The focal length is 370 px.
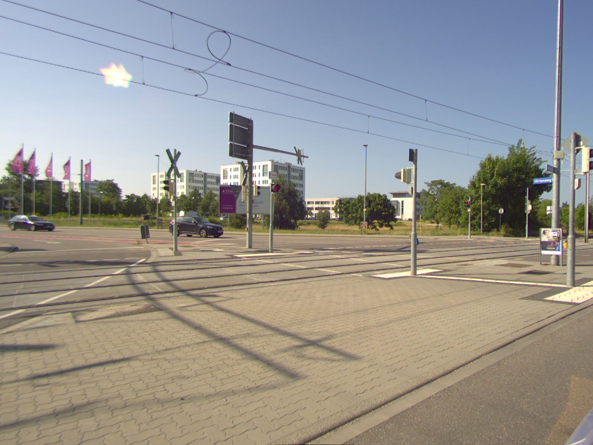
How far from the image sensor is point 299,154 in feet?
81.5

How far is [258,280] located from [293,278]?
0.96m

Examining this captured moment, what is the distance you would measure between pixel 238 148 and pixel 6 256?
34.2 feet

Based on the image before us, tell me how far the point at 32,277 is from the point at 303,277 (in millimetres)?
6879

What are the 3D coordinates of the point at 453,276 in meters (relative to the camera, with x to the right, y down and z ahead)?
(4.23, 1.41, 9.74)

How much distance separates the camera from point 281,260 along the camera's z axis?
1388 centimetres

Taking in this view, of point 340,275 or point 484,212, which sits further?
point 484,212

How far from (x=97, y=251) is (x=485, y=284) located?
15.8m

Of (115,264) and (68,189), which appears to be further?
(68,189)

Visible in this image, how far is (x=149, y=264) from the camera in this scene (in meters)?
12.4

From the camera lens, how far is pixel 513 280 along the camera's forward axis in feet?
29.4

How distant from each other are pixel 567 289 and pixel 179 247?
52.7 ft

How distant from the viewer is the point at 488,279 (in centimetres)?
911

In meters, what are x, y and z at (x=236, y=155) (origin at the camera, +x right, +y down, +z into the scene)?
(-2.99, -3.26, 18.66)

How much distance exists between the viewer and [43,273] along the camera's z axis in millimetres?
10371

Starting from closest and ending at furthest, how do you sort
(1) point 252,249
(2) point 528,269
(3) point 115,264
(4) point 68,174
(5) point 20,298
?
(5) point 20,298, (2) point 528,269, (3) point 115,264, (1) point 252,249, (4) point 68,174

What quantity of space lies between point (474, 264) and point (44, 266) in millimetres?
13749

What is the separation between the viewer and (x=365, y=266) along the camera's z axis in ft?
40.1

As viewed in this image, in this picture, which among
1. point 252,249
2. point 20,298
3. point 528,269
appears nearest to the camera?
point 20,298

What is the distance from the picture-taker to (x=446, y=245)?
2248cm

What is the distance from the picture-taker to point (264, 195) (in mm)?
54647

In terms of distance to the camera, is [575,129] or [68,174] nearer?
[575,129]

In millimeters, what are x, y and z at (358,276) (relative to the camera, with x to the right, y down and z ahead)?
(1694, 1413, 9906)
